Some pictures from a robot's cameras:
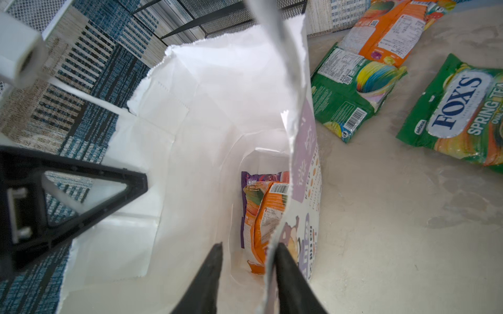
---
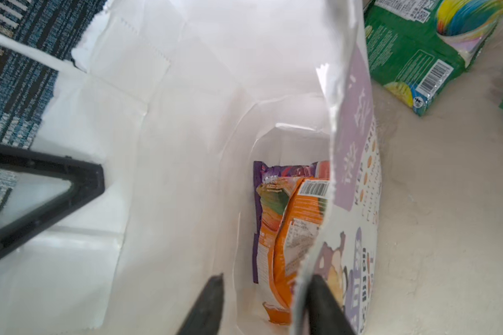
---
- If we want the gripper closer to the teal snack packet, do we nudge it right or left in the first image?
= right
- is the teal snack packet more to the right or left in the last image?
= right
